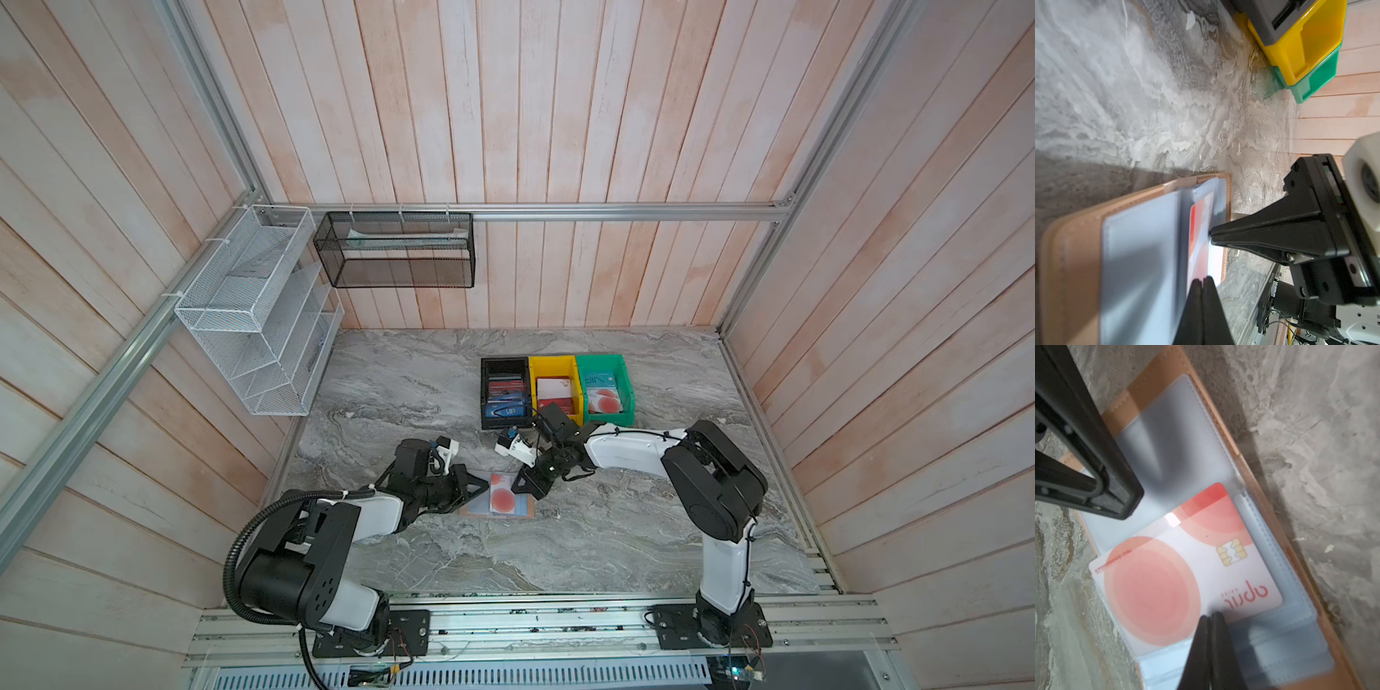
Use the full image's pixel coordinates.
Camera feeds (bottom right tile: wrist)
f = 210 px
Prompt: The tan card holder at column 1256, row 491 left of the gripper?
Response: no

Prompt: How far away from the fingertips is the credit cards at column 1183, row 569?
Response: approx. 2.6 centimeters

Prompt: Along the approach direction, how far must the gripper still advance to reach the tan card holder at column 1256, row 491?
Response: approx. 2.1 centimeters

